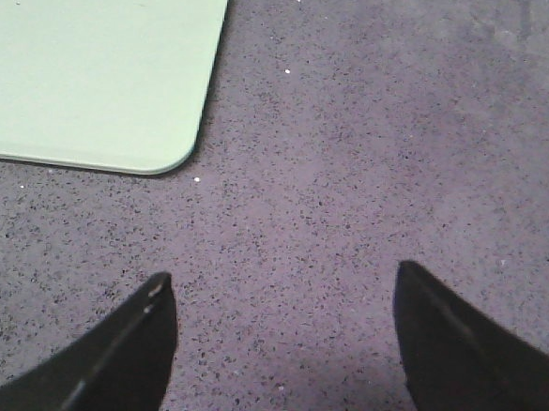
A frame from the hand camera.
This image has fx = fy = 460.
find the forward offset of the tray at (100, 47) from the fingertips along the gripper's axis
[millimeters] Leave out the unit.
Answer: 335
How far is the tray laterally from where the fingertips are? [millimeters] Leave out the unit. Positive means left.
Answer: 168
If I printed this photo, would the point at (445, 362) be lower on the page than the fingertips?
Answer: yes
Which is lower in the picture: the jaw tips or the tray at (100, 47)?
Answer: the jaw tips
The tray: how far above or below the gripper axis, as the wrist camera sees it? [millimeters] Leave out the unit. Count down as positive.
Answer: -31
